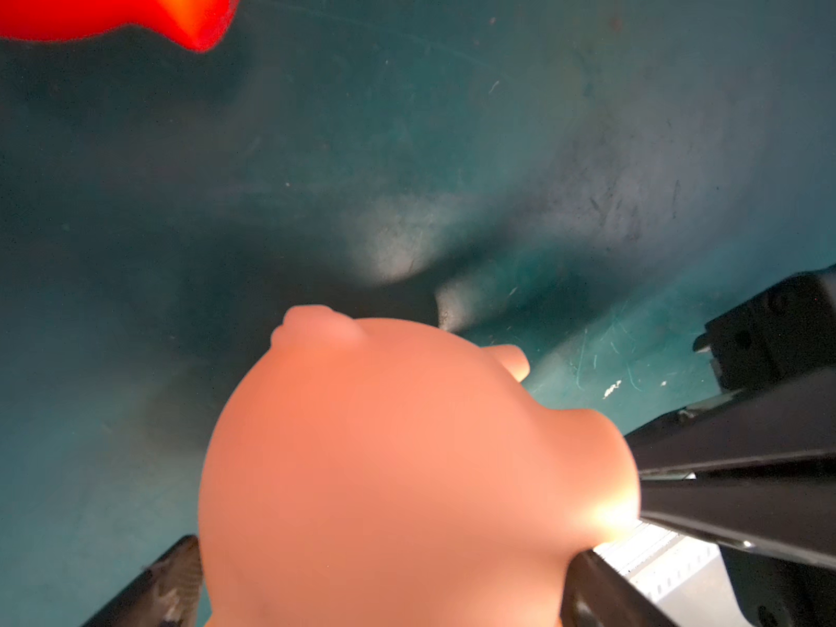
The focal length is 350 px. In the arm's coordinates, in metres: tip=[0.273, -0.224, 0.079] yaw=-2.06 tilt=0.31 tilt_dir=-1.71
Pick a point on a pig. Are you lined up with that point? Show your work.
Pig: at (393, 461)
Spot straight below the gripper: (375, 522)
Error right in the image: about 0.002 m
Error up in the image: about 0.026 m
Image right, in the arm's axes = (cos(yaw), sin(yaw)) = (cos(-2.06), sin(-2.06)) = (-0.470, -0.883)
Image up, in the arm's axes = (-sin(yaw), cos(yaw)) = (0.883, -0.470)
Move = error right * image right + error up * image up = 0.002 * (-0.470, -0.883) + 0.026 * (0.883, -0.470) = (0.022, -0.014) m
New position = tip + move = (0.273, -0.224) + (0.022, -0.014) = (0.295, -0.238) m
Length of the move = sqrt(0.022^2 + (-0.014)^2) = 0.026 m
Lined up (within 0.02 m)? 0.026 >= 0.02, so no
